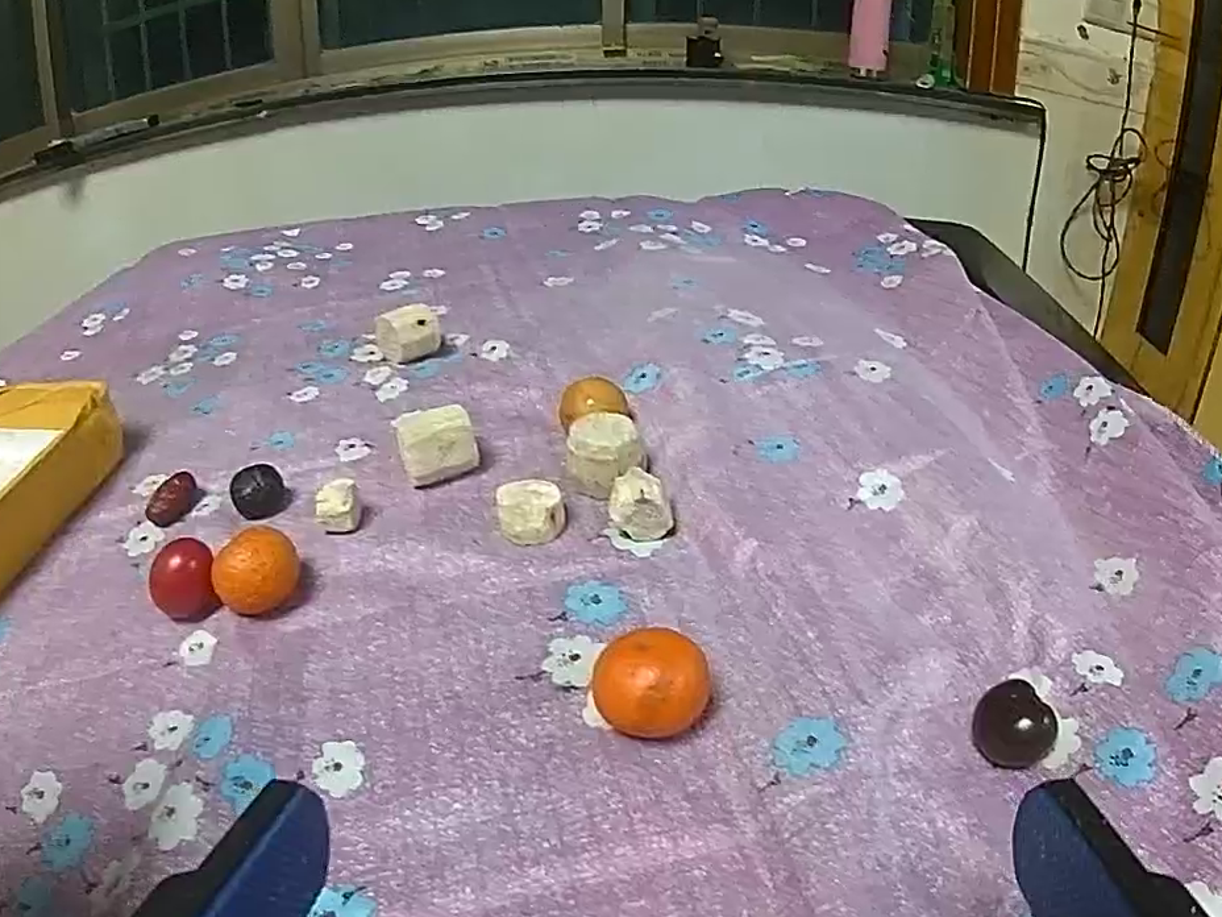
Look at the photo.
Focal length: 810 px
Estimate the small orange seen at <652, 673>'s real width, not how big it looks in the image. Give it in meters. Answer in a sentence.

The real-world width of the small orange seen at <652, 673> is close to 0.034 m.

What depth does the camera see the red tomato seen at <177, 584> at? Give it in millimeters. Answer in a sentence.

The distance between the lens and the red tomato seen at <177, 584> is 261 mm.

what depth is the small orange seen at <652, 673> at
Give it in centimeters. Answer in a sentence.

The z-distance from the camera to the small orange seen at <652, 673> is 22.5 cm.

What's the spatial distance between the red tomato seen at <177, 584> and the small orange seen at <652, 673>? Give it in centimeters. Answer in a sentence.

The Euclidean distance from the red tomato seen at <177, 584> to the small orange seen at <652, 673> measures 18.3 cm.

